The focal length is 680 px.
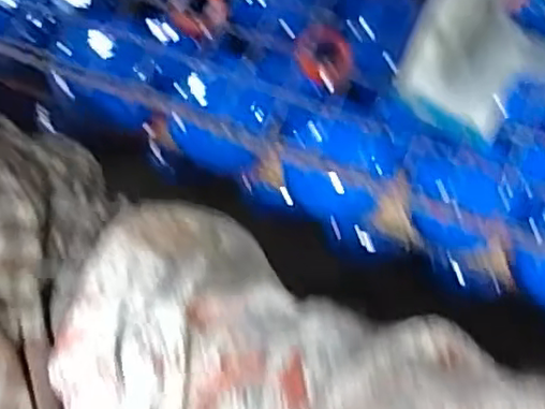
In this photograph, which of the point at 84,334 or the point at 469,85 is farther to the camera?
the point at 469,85

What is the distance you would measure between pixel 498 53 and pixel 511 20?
0.097 ft

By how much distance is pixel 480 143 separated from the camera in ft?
1.592

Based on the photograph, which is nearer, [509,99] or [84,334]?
[84,334]

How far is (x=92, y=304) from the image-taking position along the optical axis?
12.99 inches

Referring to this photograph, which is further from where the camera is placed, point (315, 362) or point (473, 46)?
point (473, 46)

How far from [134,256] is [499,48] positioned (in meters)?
0.310

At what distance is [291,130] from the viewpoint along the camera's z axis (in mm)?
518

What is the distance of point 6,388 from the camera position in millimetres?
317

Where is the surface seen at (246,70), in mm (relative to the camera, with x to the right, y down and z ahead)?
(-20, -102, 521)

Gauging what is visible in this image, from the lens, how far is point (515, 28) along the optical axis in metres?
0.502

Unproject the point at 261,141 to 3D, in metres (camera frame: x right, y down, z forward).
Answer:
(-0.008, -0.048, 0.512)

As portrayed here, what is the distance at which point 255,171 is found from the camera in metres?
0.617

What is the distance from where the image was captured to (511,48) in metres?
0.499

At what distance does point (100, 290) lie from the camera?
336mm

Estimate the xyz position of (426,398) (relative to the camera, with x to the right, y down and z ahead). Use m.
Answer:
(0.073, 0.092, 0.323)

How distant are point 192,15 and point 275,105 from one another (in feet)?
0.333

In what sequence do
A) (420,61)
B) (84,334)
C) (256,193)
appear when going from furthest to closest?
1. (256,193)
2. (420,61)
3. (84,334)

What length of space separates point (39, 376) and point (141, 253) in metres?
0.077

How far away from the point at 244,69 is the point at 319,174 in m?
0.099

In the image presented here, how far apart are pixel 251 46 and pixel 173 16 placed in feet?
0.222

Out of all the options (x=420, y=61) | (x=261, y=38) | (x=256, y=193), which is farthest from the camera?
(x=256, y=193)

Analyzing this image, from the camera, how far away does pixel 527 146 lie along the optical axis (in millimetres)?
491
